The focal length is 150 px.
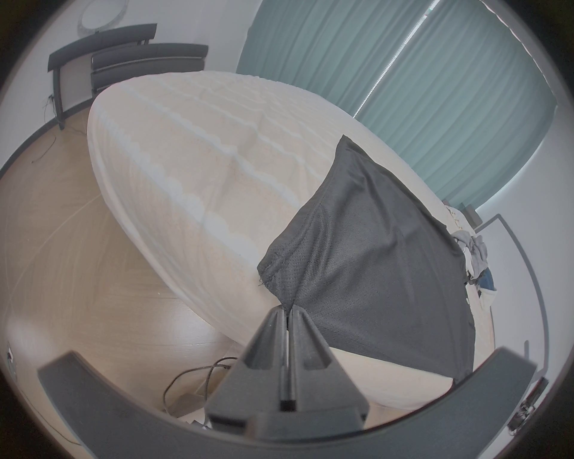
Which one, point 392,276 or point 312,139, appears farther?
point 312,139

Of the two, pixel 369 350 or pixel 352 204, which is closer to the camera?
pixel 369 350

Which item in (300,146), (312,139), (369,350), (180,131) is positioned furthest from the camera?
(312,139)

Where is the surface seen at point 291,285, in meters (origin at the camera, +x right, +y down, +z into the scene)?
(0.004, 0.040, 0.107)

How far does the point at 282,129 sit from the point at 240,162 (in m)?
0.154

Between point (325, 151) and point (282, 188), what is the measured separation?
175mm

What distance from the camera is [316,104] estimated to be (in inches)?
24.10

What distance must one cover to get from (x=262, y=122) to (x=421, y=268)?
14.54 inches

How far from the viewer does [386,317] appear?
129 millimetres

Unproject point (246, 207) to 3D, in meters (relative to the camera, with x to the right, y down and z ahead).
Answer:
(-0.034, -0.020, 0.134)

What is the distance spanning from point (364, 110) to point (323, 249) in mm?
1751

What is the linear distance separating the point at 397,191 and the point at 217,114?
418mm

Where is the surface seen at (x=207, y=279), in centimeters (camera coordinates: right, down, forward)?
(-6.5, 4.1, 11.8)

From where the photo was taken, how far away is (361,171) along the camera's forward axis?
0.916 feet

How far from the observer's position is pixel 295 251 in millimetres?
123

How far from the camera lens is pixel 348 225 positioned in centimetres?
17.3

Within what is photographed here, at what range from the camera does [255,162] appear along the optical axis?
0.555 ft

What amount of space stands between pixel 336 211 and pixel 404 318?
15.1 cm

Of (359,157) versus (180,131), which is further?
(359,157)

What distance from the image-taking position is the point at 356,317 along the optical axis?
11.9cm

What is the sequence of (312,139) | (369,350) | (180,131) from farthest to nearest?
(312,139) → (180,131) → (369,350)

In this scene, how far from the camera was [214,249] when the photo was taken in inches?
4.48

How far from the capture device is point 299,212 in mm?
155
